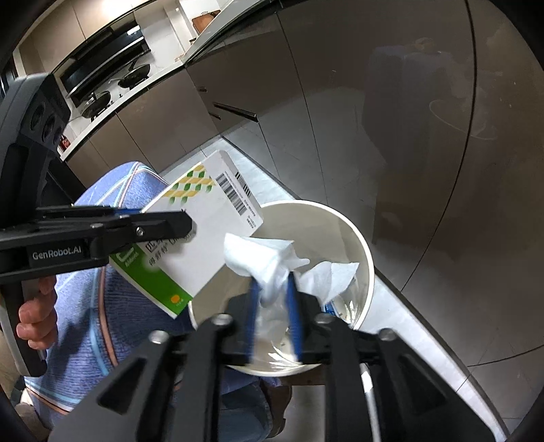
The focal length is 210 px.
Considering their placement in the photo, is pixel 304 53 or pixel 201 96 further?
pixel 201 96

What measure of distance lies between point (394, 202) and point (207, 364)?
1.277ft

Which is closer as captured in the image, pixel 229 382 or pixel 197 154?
pixel 229 382

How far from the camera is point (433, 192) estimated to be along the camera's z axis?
240 millimetres

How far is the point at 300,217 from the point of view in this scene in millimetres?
258

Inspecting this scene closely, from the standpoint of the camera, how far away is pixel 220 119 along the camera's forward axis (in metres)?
1.24

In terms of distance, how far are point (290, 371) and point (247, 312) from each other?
3.86 inches

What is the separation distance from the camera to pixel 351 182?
0.44m

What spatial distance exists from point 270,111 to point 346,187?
32.4 cm

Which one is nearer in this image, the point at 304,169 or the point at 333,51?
the point at 333,51

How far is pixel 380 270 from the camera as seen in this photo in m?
0.56

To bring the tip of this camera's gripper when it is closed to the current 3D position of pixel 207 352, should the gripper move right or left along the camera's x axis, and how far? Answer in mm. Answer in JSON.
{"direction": "left", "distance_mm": 24}

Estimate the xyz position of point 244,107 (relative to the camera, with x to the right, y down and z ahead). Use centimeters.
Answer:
(-11.4, -46.6, 72.9)

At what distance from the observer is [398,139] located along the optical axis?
0.25 m

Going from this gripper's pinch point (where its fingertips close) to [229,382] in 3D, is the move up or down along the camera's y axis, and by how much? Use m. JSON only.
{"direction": "down", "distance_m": 0.227}

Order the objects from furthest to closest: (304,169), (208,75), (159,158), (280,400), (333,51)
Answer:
(159,158)
(208,75)
(304,169)
(280,400)
(333,51)

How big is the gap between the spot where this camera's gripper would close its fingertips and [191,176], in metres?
0.09

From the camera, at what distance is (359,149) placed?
345mm

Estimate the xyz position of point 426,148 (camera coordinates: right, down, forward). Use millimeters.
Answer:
(204, -103, 210)

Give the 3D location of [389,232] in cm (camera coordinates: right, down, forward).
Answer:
(25.8, 1.4, 41.6)

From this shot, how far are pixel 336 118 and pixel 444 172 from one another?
22.0 cm

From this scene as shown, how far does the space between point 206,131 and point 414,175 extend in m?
1.67

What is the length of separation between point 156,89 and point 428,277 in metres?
1.83

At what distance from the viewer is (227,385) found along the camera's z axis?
0.26 metres

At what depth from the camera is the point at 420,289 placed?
401 millimetres

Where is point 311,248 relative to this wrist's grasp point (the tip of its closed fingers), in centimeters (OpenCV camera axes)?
(5.1, -0.6, 15.4)

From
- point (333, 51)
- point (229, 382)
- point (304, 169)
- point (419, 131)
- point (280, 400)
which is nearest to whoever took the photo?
point (419, 131)
